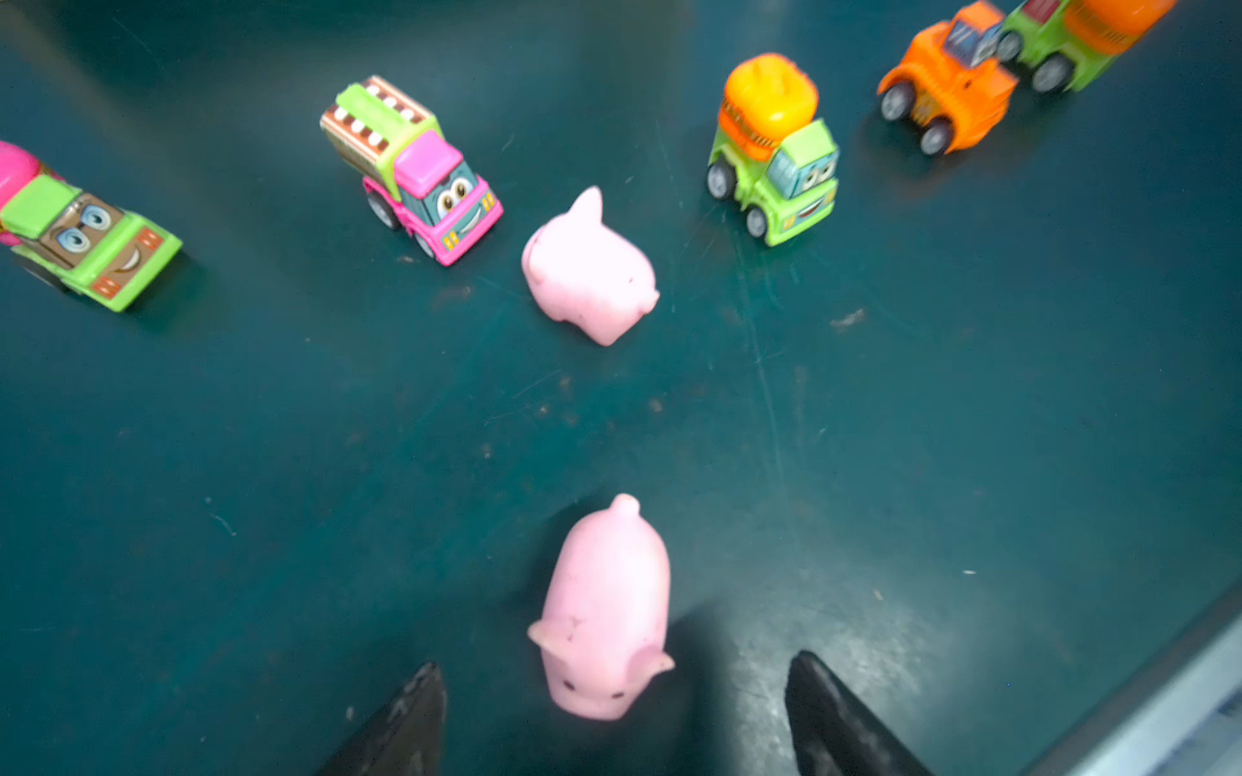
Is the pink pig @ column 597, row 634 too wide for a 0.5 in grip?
Yes.
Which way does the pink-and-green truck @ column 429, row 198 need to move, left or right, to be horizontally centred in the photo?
right
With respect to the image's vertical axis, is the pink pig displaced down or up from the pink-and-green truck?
down
